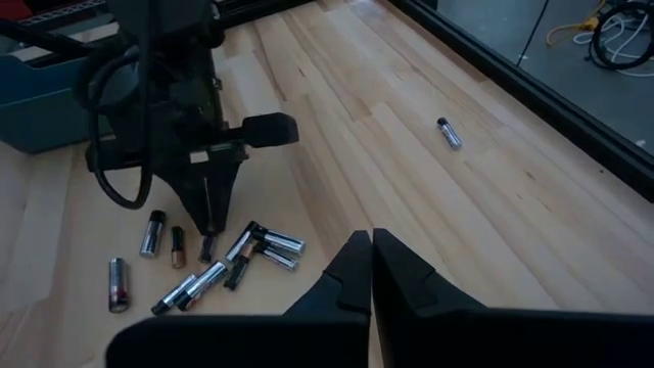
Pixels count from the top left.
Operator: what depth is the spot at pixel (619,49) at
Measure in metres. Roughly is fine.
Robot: approx. 1.66 m
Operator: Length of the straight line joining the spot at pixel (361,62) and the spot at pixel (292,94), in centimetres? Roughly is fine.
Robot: approx. 11 cm
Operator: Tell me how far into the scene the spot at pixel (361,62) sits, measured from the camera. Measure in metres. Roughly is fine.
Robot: approx. 0.47 m
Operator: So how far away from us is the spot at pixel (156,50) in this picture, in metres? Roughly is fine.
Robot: approx. 0.23 m
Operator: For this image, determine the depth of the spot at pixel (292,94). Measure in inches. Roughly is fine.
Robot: approx. 18 in
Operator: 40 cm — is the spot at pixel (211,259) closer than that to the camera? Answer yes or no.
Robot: yes
